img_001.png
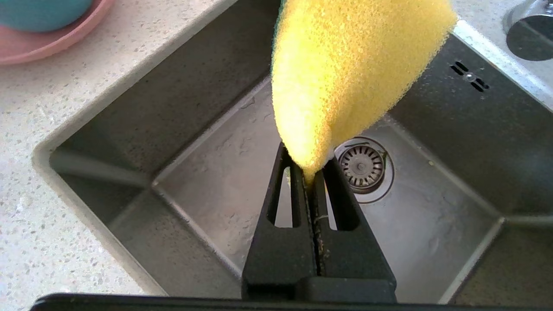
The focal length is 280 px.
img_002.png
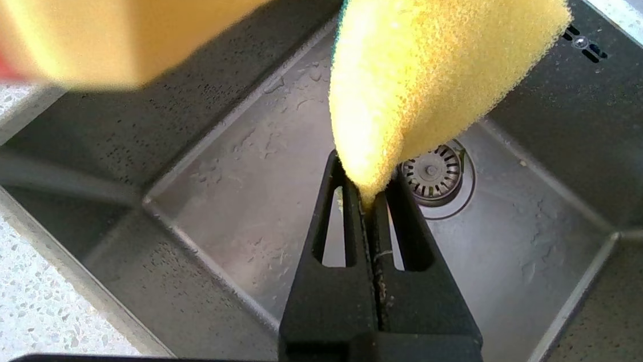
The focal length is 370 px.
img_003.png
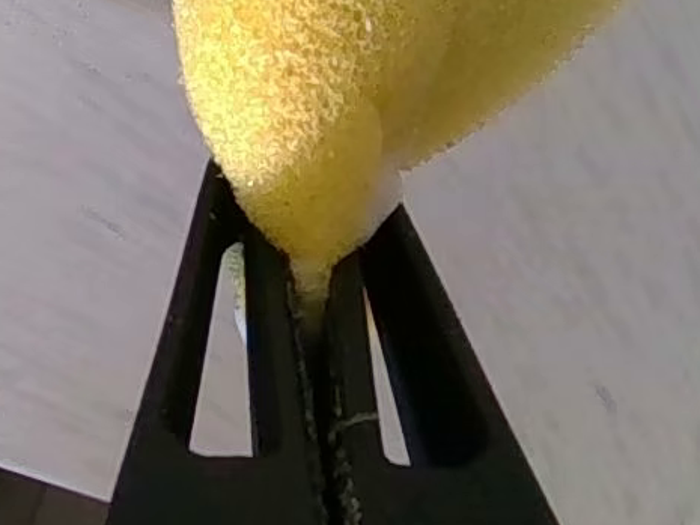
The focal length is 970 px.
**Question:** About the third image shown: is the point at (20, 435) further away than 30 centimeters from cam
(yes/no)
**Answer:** No.

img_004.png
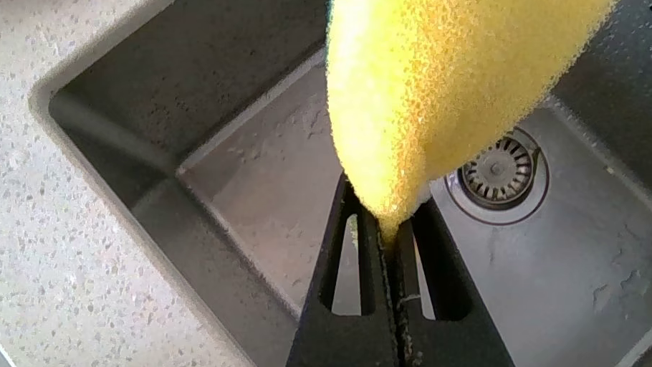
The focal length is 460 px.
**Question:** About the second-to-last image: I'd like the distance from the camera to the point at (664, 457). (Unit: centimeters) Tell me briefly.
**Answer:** Approximately 21.0 centimeters.

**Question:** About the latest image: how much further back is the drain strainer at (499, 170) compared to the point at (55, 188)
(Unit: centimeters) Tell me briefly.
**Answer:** Something like 23.2 centimeters.

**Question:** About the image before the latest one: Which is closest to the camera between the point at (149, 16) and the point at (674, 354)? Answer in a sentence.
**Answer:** I'd say the point at (149, 16).

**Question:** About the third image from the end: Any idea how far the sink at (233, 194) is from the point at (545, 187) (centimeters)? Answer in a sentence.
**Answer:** That's roughly 41.1 centimeters.

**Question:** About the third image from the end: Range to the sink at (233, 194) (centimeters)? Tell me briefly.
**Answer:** Roughly 44.5 centimeters.

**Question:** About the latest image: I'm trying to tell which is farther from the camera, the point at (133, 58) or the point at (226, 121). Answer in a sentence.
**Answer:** My answer is the point at (226, 121).

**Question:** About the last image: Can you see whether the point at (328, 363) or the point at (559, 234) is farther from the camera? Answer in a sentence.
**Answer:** I think the point at (559, 234).

